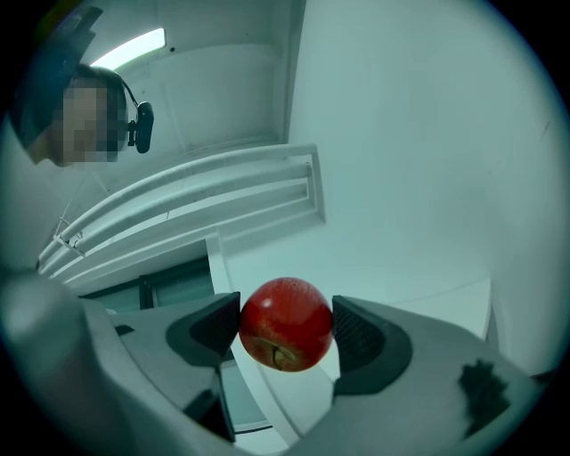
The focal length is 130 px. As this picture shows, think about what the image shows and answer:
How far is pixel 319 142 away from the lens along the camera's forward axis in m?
0.921

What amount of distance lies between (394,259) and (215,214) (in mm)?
1388

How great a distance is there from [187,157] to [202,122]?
20.56 inches

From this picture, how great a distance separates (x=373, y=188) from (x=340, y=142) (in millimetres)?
364

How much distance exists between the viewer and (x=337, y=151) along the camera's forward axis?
0.784m

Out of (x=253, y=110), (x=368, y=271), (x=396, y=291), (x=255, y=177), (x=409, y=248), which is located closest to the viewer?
(x=409, y=248)

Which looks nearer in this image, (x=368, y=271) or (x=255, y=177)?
(x=368, y=271)

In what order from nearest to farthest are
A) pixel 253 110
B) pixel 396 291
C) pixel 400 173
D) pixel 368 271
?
pixel 400 173
pixel 396 291
pixel 368 271
pixel 253 110

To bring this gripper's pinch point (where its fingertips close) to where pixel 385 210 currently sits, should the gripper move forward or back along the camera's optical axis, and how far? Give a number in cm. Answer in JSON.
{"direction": "forward", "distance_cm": 50.5}

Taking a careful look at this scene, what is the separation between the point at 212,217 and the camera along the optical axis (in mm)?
1136

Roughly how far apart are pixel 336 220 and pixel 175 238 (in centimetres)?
137.9

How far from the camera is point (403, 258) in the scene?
0.575 meters

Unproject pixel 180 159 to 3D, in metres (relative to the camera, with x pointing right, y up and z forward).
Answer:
(-1.477, 0.963, 1.473)

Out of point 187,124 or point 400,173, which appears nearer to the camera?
point 400,173

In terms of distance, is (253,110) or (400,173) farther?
(253,110)

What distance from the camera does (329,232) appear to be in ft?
3.904

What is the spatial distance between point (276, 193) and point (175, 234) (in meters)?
1.020

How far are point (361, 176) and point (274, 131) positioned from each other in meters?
1.746

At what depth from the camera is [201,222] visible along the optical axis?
1.107 m

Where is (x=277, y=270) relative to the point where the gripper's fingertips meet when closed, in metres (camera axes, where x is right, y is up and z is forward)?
(-0.056, -0.257, 0.860)

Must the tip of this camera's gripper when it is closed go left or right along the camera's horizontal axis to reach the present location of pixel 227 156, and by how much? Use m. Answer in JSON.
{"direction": "left", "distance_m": 0.381}

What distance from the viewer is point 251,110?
4.736 feet

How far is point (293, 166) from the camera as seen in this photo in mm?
1104

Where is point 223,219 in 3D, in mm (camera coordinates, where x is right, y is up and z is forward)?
(-564, 82, 1158)

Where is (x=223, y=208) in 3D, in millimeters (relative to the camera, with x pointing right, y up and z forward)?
(-562, 176, 1130)

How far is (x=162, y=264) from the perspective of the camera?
101.1 centimetres

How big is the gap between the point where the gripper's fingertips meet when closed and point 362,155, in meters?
0.806
